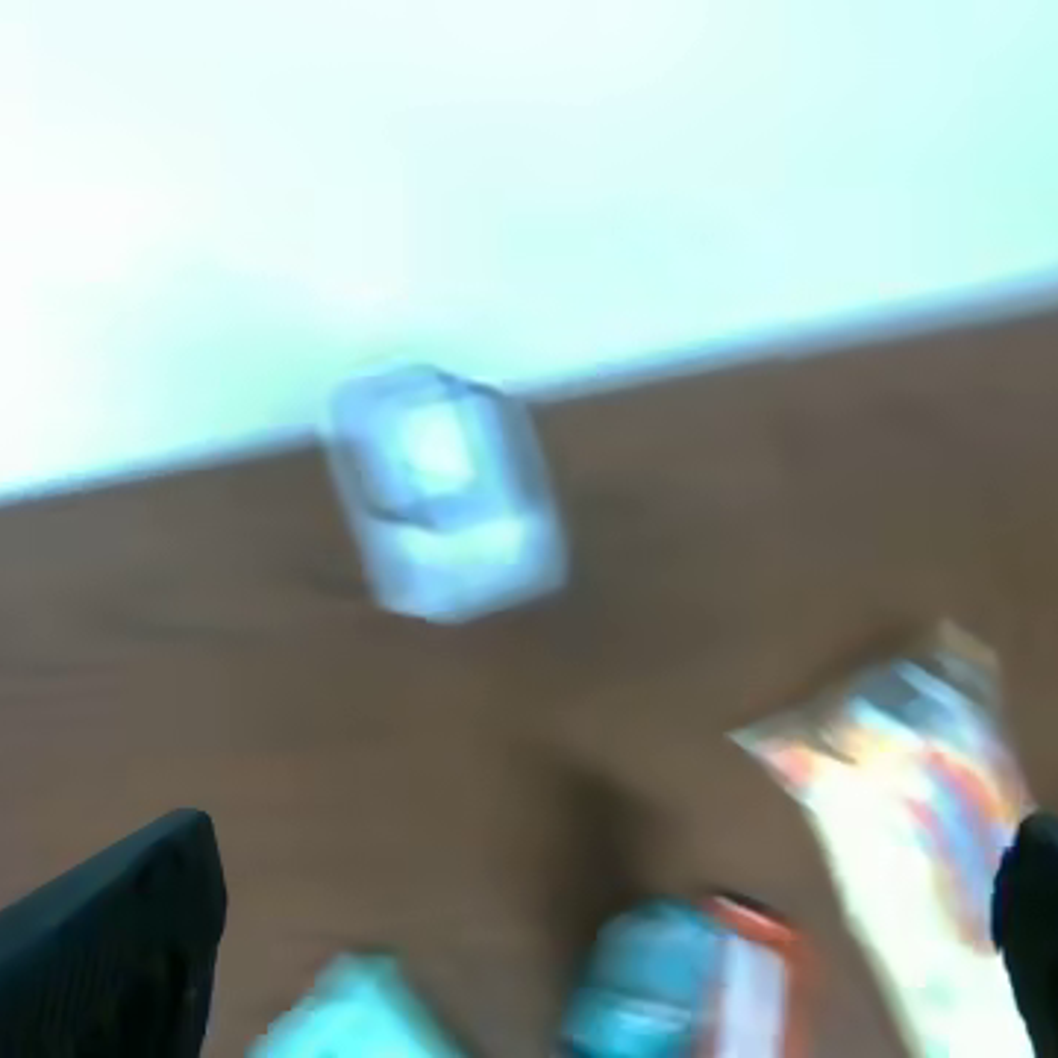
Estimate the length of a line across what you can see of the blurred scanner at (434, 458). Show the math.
Real span: about 15.0 cm
Edge pixels: (404, 367), (486, 612)
Apparent span = sqrt((486 - 404)^2 + (612 - 367)^2) = 258 px
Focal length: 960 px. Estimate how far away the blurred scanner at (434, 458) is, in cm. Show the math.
Distance = focal length * real span / apparent span = 960 * 15.0 / 258 = 55.8 cm
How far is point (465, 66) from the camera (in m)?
0.46
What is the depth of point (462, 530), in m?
0.52
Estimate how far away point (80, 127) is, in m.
0.43
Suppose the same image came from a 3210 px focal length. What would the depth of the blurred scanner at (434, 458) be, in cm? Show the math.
Distance = focal length * real span / apparent span = 3210 * 15.0 / 258 = 186.6 cm
